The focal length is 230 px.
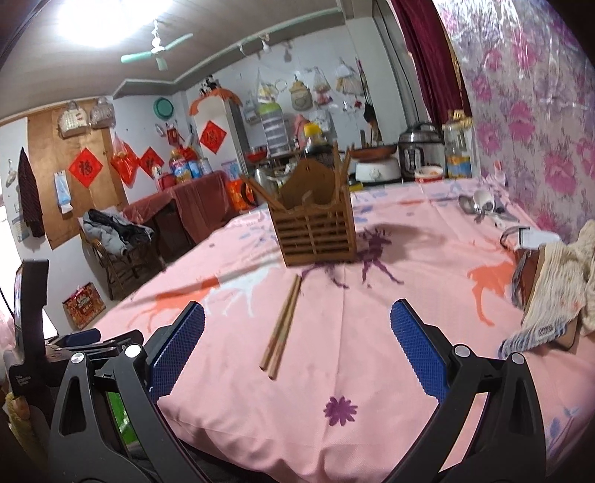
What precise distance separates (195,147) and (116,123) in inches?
50.05

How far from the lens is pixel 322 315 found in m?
0.303

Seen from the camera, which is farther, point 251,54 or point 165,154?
point 165,154

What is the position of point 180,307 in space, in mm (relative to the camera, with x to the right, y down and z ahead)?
(-234, 140, 402)

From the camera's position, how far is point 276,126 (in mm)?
2233

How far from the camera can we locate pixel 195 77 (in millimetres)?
2351

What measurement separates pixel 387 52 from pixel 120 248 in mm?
3121

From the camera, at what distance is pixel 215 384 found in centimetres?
21.8

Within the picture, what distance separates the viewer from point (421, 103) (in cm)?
176.0

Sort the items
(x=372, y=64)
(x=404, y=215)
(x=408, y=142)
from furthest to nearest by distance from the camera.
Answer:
(x=372, y=64)
(x=408, y=142)
(x=404, y=215)

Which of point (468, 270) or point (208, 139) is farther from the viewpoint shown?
point (208, 139)

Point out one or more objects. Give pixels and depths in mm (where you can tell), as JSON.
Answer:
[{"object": "slatted wooden utensil holder", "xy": [316, 232], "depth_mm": 418}, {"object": "pink deer-print tablecloth", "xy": [372, 334], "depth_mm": 244}, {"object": "box", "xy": [528, 276]}]

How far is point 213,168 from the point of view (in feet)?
8.746

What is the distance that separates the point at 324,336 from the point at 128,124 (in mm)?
3144

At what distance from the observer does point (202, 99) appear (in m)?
2.313

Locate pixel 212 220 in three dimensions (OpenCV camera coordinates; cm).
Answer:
(-83.3, -16.9, 213.1)

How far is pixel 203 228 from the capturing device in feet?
6.556

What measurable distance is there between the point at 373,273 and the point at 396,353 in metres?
0.166
